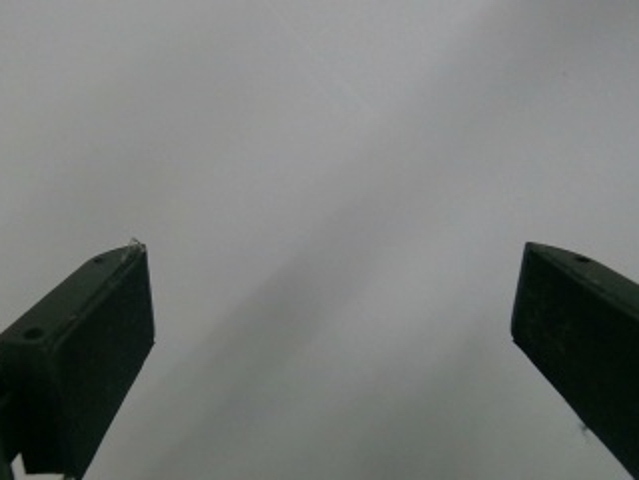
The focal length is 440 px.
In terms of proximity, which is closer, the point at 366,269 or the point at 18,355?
the point at 18,355

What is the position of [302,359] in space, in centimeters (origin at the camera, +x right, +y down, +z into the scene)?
(-0.6, 4.0, 14.8)

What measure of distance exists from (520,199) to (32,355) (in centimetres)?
16.2

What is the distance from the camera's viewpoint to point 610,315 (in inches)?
3.00

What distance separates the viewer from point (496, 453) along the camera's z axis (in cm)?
14.2

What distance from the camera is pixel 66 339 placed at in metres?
0.062

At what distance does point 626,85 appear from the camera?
183mm

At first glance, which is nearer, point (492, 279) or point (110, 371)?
point (110, 371)

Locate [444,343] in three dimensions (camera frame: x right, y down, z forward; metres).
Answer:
(0.042, 0.035, 0.151)

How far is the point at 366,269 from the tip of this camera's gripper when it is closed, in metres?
0.047

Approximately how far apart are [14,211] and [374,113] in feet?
0.482

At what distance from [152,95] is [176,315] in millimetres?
92

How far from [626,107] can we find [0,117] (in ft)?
0.833

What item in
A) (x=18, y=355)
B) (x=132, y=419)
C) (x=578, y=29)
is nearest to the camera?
(x=18, y=355)

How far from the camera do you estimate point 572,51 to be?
0.612ft

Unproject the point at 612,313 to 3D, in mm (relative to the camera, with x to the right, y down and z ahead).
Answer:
(49, 12, 76)

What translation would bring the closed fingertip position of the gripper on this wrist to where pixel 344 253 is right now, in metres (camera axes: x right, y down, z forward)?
(0.008, -0.003, 0.045)

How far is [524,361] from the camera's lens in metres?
0.151

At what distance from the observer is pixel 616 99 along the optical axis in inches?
7.13

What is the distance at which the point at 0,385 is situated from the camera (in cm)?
6.1

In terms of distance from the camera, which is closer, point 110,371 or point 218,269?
point 110,371

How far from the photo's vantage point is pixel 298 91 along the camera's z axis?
0.583 feet

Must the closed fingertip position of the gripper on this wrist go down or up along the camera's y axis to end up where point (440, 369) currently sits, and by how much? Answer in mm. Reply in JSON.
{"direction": "down", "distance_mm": 36}

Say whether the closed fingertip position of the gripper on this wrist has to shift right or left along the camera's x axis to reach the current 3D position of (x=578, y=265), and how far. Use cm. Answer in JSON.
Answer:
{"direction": "right", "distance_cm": 4.9}

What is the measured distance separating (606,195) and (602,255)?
2.4 centimetres

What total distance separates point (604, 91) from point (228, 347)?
7.00 inches

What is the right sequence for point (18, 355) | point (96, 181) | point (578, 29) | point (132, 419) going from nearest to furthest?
point (18, 355) < point (132, 419) < point (96, 181) < point (578, 29)
